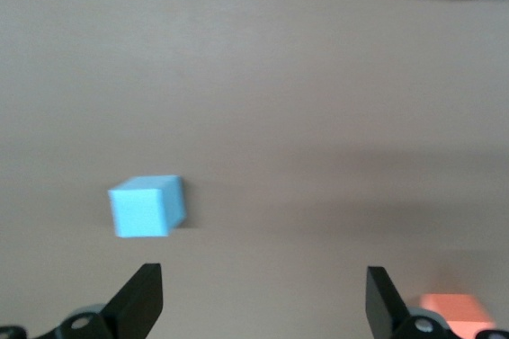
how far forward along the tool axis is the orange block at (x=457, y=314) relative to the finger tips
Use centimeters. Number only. 25
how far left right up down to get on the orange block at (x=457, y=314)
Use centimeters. 22 right, 18 down
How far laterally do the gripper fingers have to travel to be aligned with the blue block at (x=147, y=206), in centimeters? 15 left
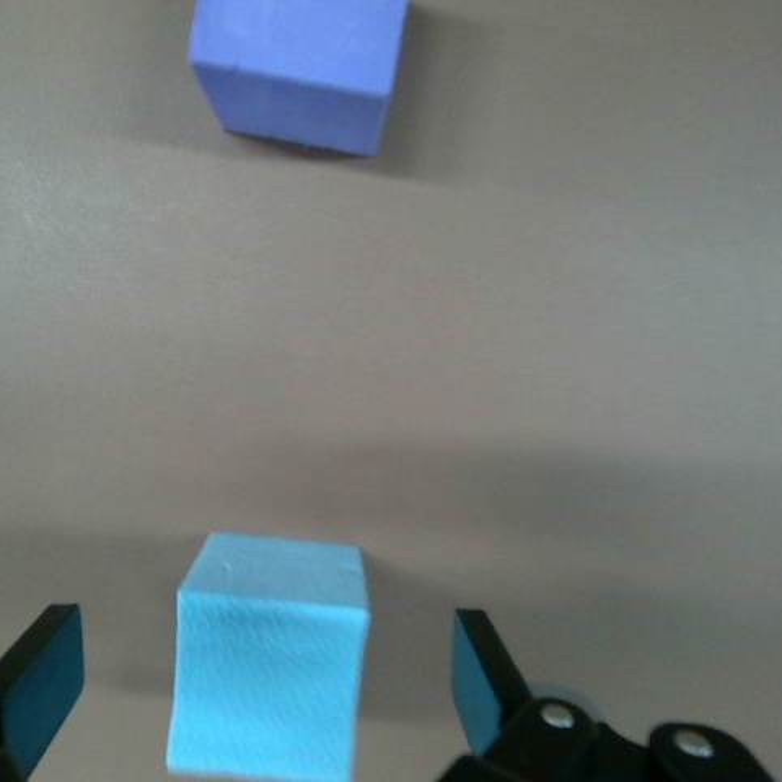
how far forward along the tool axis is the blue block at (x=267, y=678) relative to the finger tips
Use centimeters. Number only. 3
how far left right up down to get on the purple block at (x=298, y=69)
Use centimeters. 1 right, 15 up
